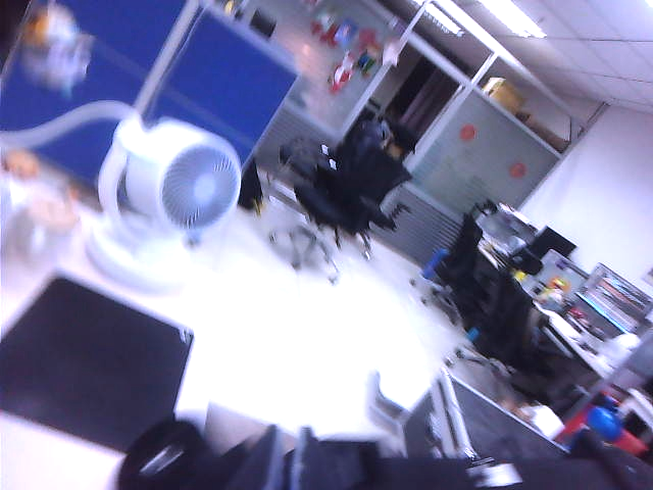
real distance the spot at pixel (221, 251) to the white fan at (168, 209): 7.0 feet
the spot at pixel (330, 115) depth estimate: 15.4 feet
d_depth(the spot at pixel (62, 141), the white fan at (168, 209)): 5.0 feet
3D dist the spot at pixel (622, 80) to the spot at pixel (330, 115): 8.7 feet
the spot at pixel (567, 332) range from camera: 11.4 feet
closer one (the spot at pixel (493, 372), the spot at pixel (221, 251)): the spot at pixel (221, 251)
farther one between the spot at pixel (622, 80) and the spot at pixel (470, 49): the spot at pixel (470, 49)
